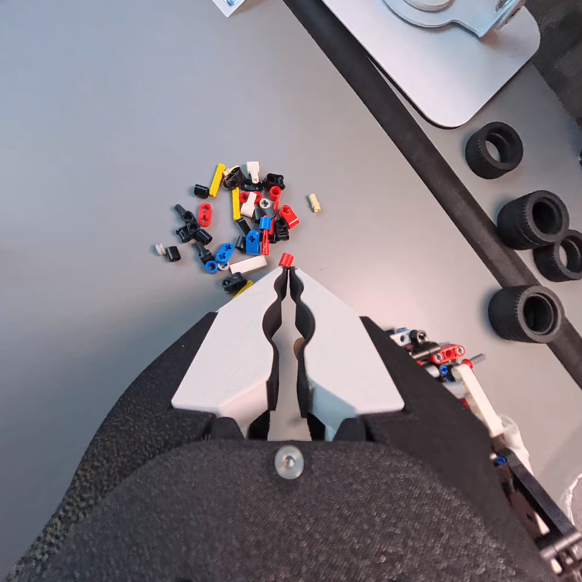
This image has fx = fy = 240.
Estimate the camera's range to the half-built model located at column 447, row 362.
roughly 15.6 centimetres

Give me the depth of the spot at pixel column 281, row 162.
roughly 17.9 centimetres

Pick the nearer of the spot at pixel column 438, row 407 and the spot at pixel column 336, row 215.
the spot at pixel column 438, row 407

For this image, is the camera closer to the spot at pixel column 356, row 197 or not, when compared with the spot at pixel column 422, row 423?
no

